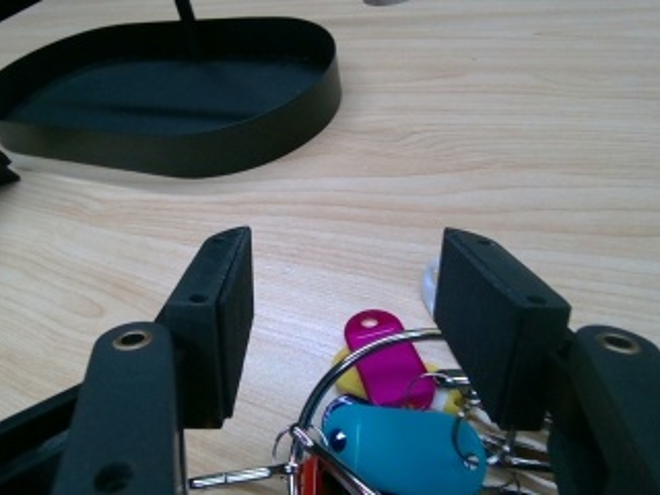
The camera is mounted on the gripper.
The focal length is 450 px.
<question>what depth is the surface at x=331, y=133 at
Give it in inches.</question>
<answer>Roughly 10.7 inches</answer>
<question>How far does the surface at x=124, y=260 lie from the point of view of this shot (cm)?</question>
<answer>Roughly 21.9 centimeters</answer>
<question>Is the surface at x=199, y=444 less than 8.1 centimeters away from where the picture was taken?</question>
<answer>No</answer>
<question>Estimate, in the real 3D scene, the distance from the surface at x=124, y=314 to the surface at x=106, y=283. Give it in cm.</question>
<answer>Roughly 2.6 centimeters</answer>
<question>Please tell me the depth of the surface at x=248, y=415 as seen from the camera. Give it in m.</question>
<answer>Roughly 0.155 meters</answer>
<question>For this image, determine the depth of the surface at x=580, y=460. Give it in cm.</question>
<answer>Roughly 6.6 centimeters</answer>
